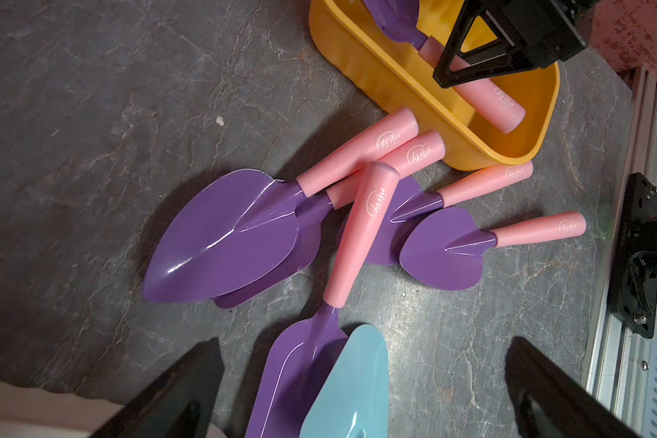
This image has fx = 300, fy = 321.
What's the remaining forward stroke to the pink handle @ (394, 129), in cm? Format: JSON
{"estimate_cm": 16.0}
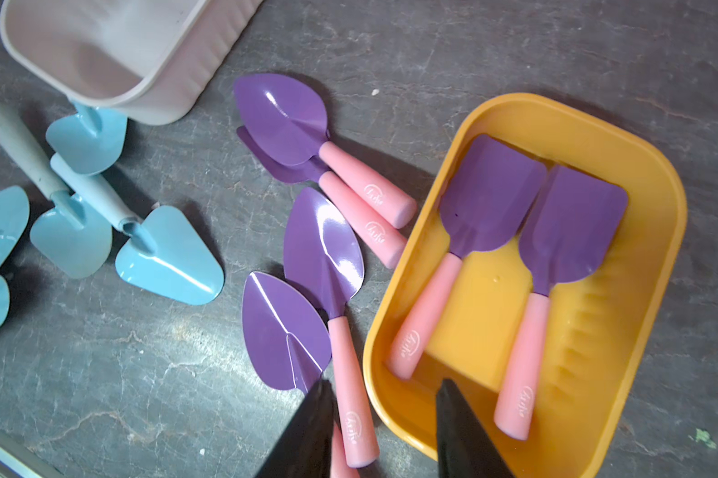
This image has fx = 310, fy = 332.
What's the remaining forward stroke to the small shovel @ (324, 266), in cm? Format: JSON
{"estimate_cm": 17.5}
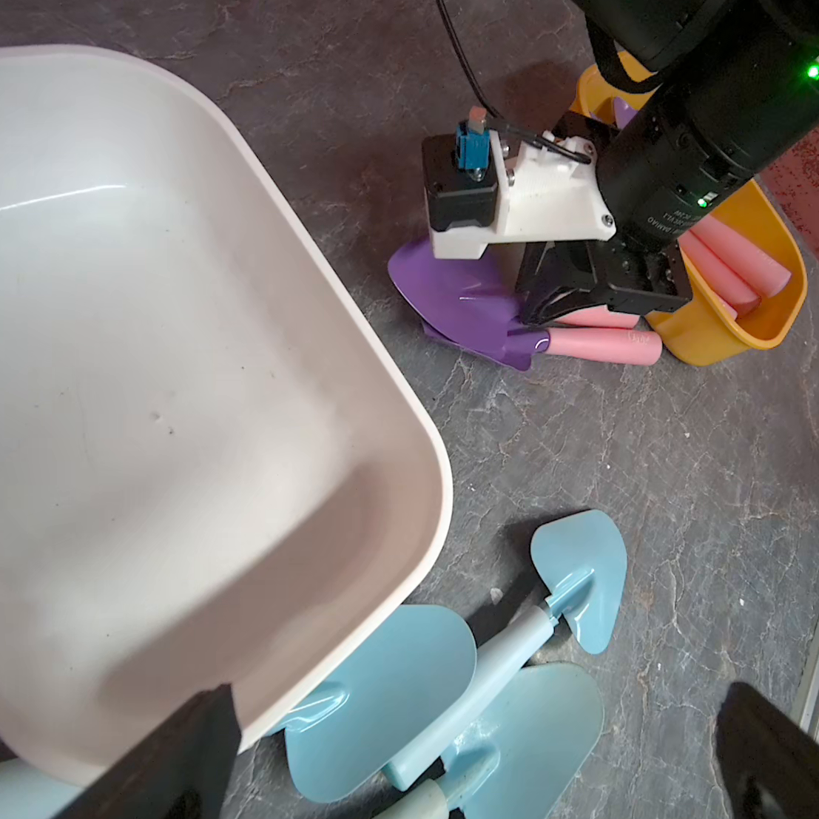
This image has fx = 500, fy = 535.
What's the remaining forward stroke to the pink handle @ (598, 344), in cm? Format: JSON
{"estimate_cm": 26.7}
